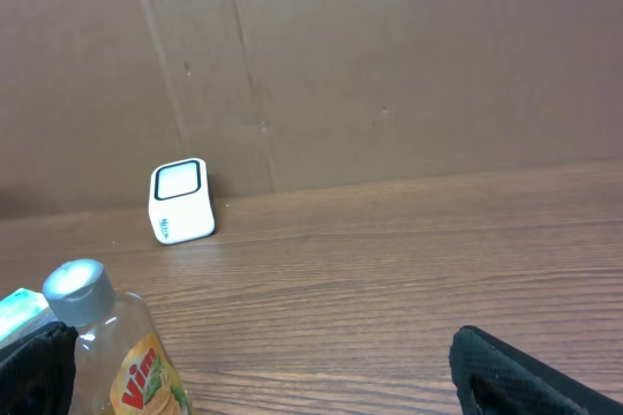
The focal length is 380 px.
Q: need to line up on the bottle, how much each way
Answer in mm.
A: Just 81 millimeters left and 104 millimeters down.
Q: Along the gripper's pointing direction, would the bottle lie beyond a 100 millimeters advance?
A: No.
